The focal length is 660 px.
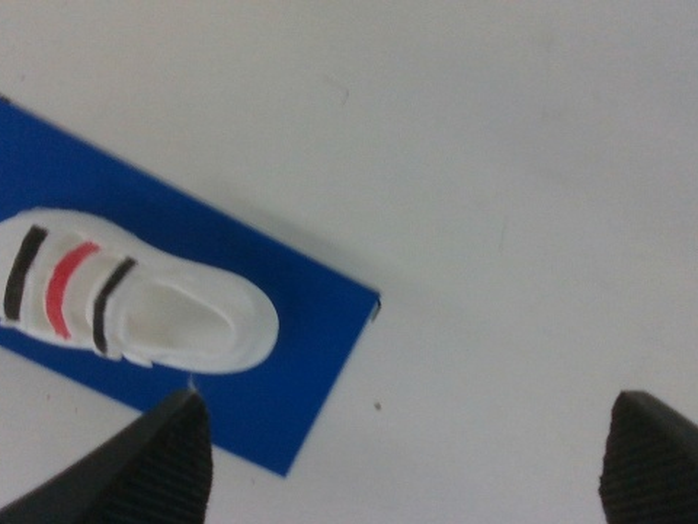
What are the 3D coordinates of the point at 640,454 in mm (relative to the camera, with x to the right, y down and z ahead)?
(46, 30, 103)

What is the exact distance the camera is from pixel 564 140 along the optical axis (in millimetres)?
332

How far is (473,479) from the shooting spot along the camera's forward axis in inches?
12.86

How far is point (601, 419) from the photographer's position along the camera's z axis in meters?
0.33

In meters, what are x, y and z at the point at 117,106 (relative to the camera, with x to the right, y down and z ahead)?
(-0.108, -0.073, 0.314)

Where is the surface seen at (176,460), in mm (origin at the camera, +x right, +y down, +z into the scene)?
(-26, 30, 101)

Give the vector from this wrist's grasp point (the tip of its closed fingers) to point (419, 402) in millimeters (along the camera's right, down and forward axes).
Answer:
(24, 38, 208)

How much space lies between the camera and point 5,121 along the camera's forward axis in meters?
0.31

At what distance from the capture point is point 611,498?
0.375ft

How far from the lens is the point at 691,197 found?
0.34 m

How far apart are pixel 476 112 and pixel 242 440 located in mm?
199

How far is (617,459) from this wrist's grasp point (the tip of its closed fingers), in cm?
3.5

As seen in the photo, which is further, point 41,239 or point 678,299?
point 678,299

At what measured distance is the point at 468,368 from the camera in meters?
0.33

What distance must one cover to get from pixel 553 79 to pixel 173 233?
0.20 m

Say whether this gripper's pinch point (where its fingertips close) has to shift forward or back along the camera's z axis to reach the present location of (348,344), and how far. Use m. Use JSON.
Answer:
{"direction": "forward", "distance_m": 0.205}

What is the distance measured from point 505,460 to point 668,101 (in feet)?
0.66

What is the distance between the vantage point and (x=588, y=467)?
32.9 centimetres

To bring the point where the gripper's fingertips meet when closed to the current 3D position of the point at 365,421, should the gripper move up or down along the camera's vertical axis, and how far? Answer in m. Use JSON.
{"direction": "down", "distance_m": 0.047}

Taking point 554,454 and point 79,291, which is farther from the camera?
point 554,454

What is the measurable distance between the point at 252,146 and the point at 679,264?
0.739ft

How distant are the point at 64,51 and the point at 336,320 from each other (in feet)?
0.58

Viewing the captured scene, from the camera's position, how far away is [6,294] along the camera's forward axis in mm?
289

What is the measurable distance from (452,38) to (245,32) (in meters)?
0.10
